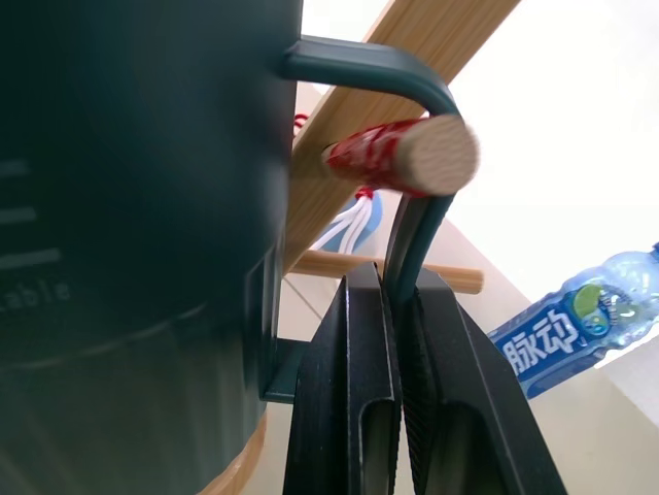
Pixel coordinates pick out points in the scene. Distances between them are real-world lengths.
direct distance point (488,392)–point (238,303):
4.4 centimeters.
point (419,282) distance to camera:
7.8 centimeters.
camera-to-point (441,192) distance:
5.5 centimeters.
